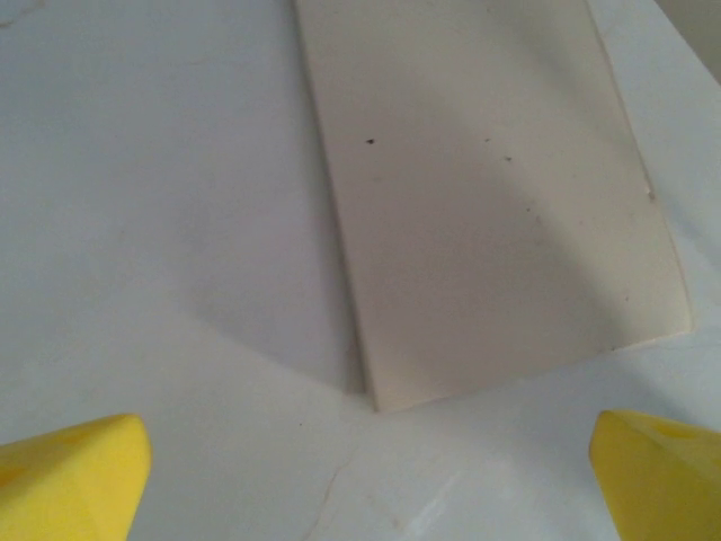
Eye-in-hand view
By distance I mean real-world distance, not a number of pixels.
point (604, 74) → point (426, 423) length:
28.7 centimetres.
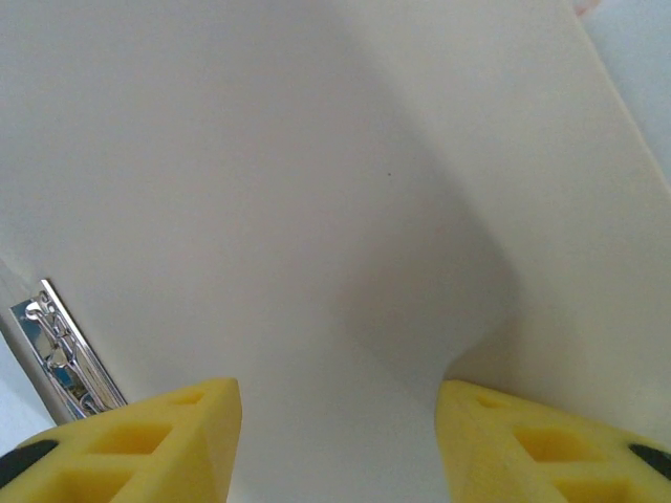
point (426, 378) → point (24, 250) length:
19.4 centimetres.
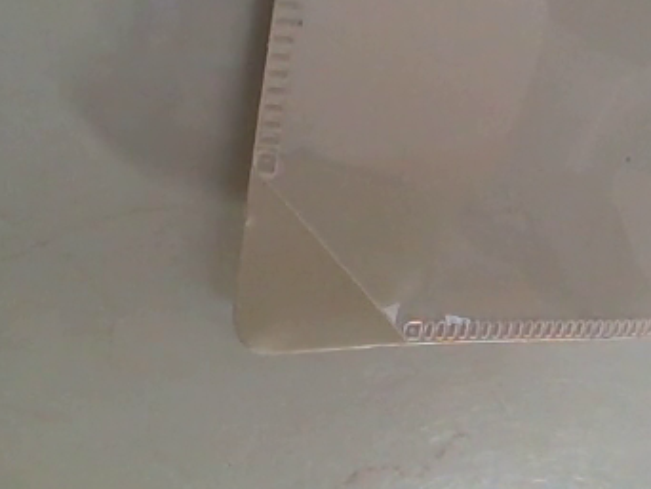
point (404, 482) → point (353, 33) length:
7.6 centimetres.
